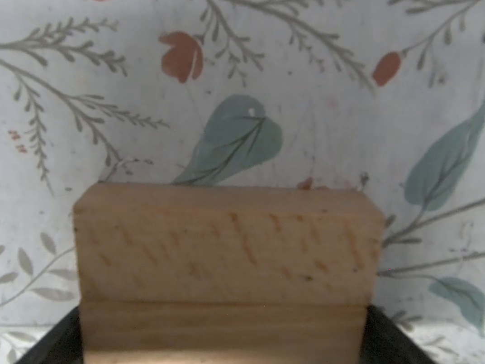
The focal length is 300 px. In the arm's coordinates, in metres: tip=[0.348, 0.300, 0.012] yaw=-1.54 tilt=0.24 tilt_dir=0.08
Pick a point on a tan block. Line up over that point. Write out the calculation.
Tan block: at (227, 250)
Where the gripper would land: (223, 321)
Error right in the picture ≈ 0.001 m
Error up in the picture ≈ 0.031 m
Picture right, in the arm's axes = (cos(yaw), sin(yaw)) = (cos(-1.54), sin(-1.54)) = (0.031, -1.000)
Picture up, in the arm's axes = (-sin(yaw), cos(yaw)) = (1.000, 0.031)
Move = error right * picture right + error up * picture up = 0.001 * (0.031, -1.000) + 0.031 * (1.000, 0.031) = (0.031, 0.000) m
Goal = tip + move = (0.348, 0.300) + (0.031, 0.000) = (0.379, 0.300) m
Distance to move = sqrt(0.031^2 + 0.000^2) = 0.031 m
Lined up before the move (within 0.02 m)? 0.031 >= 0.02, so no
